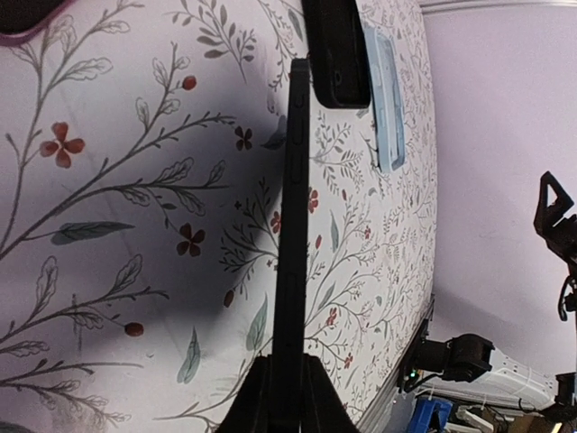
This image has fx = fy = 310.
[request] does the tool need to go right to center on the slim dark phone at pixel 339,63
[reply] yes
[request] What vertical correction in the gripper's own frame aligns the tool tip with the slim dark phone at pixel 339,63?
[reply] The gripper should go 9.7cm up.
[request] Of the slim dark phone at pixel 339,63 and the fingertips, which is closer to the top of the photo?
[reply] The slim dark phone at pixel 339,63 is closer to the top edge than the fingertips.
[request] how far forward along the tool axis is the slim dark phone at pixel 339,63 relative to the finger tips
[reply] 17.6cm more.
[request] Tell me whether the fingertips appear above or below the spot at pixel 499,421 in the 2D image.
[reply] In the 2D image, the fingertips are above the spot at pixel 499,421.
